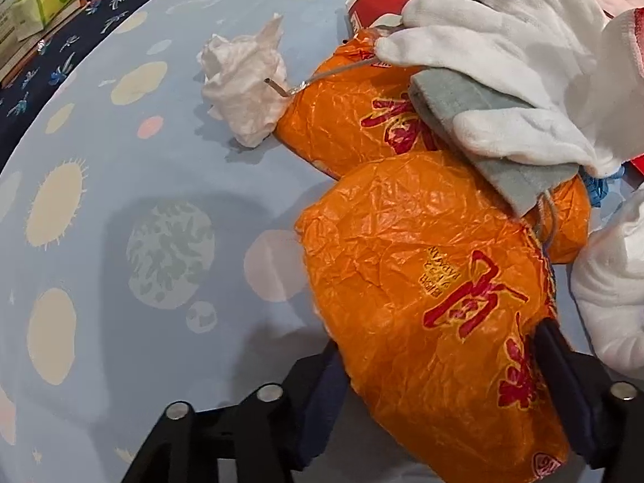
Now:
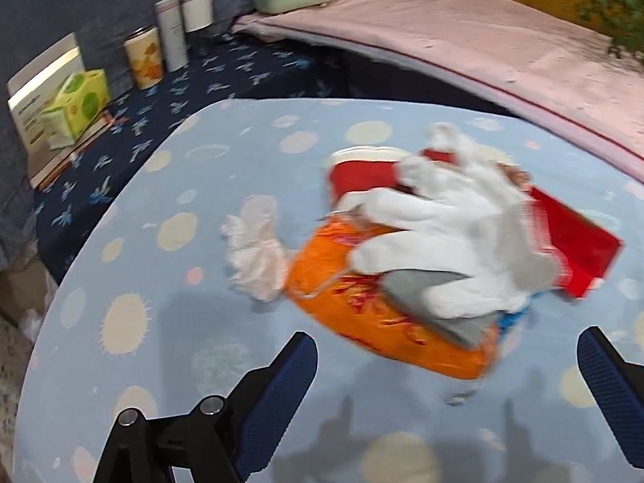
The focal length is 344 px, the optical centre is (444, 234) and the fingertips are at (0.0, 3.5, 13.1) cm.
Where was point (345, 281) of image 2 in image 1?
[365, 110]
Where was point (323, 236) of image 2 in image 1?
[344, 55]
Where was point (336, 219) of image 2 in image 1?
[363, 36]
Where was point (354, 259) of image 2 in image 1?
[386, 46]
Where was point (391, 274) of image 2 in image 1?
[432, 73]
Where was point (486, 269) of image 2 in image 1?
[562, 112]
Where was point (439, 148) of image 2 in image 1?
out of view
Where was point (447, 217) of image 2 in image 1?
[519, 34]
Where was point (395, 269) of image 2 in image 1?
[440, 67]
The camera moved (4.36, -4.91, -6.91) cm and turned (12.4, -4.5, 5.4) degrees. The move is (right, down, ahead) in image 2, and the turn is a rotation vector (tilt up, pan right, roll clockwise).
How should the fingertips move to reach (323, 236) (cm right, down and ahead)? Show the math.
In image 1: (344, 55)
Lens distortion: too large to triangulate
Estimated depth ~ 23.2 cm
Right of the camera ~ -8.5 cm
Down from the camera ~ 0.2 cm
Offset = (right, down, depth) - fingertips = (-8.5, 0.2, 23.2) - (0.0, 3.5, 13.1) = (-8.5, -3.3, 10.1) cm
Would the fingertips close on that exact spot? no
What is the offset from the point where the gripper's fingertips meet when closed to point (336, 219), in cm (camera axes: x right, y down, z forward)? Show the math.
In image 1: (363, 36)
Lens distortion: too large to triangulate
Estimated depth ~ 23.7 cm
Right of the camera ~ -7.7 cm
Down from the camera ~ -1.0 cm
Offset = (right, down, depth) - fingertips = (-7.7, -1.0, 23.7) - (0.0, 3.5, 13.1) = (-7.7, -4.5, 10.6) cm
Would the fingertips close on that exact spot? no
